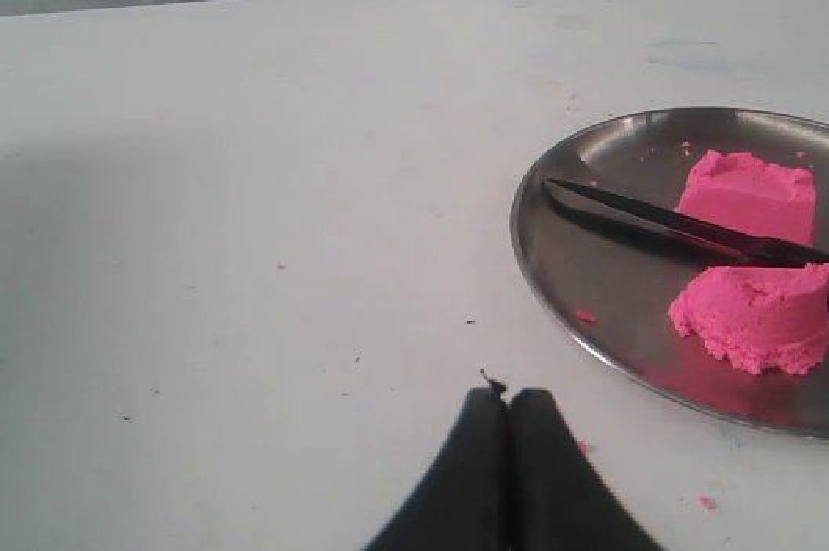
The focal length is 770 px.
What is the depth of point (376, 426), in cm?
30.5
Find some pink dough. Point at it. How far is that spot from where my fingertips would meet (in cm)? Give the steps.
Where the fingertips would meet: pixel (511, 444), depth ≈ 12.0 cm
Pink dough: pixel (746, 194), depth ≈ 39.5 cm
Ahead = object depth − fingertip depth = 39.5 − 12.0 = 27.5 cm
Right of the fingertips ≈ 12.4 cm
Down from the fingertips ≈ -5.4 cm
Total distance = √(ahead² + right² + down²) = √(27.5² + 12.4² + (-5.4)²) = 30.6 cm
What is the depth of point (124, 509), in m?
0.272
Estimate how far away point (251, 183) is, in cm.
44.1
